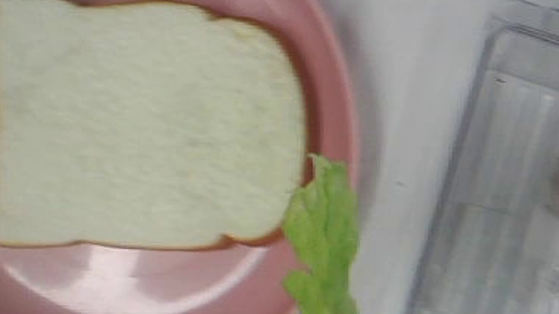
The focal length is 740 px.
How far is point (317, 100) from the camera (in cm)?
30.8
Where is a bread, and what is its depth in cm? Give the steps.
Pixel: (149, 120)
Edges: (145, 246), (150, 1)
Size in pixels = sqrt((150 - 145)**2 + (246 - 1)**2) = 245 px
True size ~ 10.0 cm
Depth = focal length * true size / size in pixels = 740 * 10.0 / 245 = 30.2 cm
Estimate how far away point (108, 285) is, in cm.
32.6
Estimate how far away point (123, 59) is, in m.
0.301
